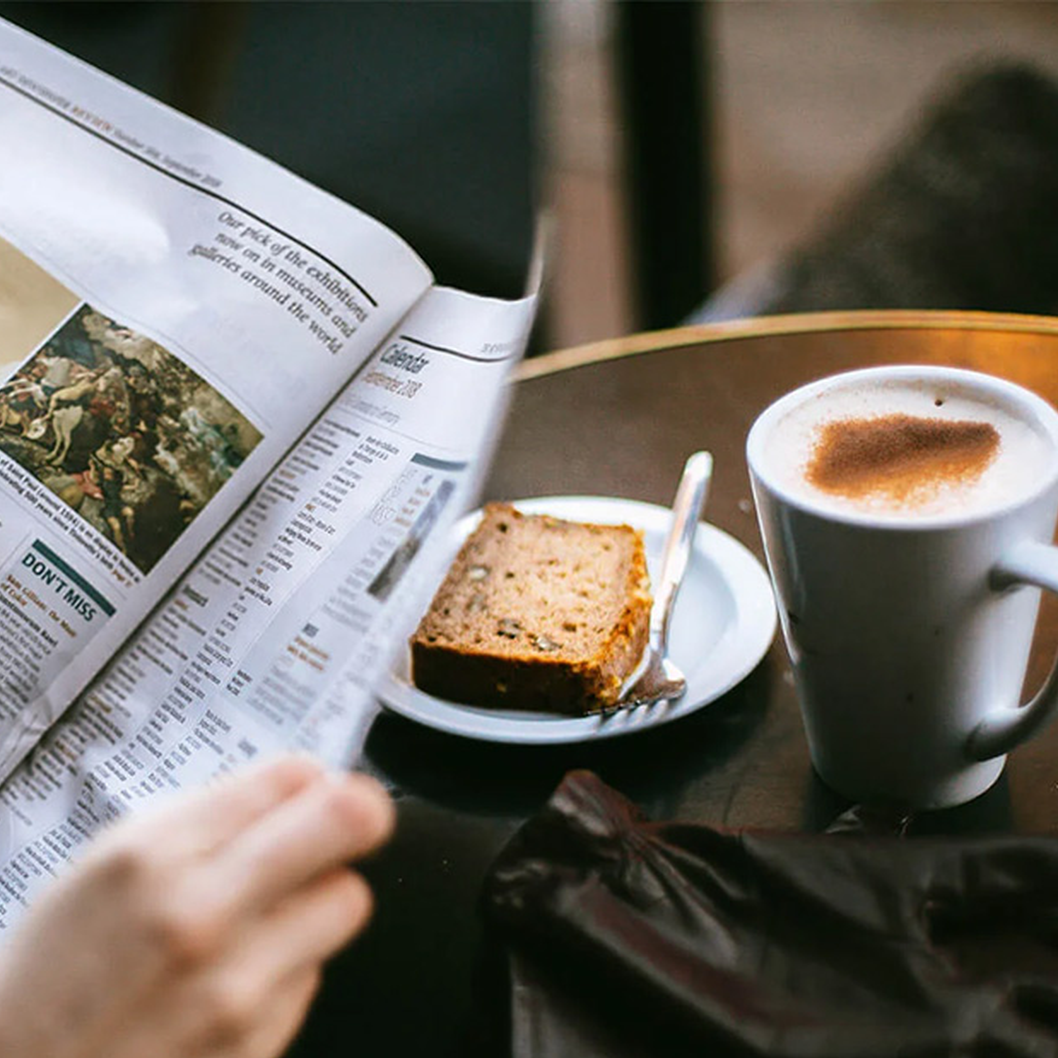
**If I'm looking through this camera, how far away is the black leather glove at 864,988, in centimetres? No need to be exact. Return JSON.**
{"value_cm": 61}

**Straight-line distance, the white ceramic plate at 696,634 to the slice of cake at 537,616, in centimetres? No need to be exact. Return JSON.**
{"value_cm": 6}

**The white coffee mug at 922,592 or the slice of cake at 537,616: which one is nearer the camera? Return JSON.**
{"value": "white coffee mug"}

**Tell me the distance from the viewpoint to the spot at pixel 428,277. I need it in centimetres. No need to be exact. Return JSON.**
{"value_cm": 70}

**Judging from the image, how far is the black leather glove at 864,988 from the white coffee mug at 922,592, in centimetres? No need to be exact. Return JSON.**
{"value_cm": 12}

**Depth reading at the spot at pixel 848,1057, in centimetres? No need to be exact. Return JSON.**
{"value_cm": 59}

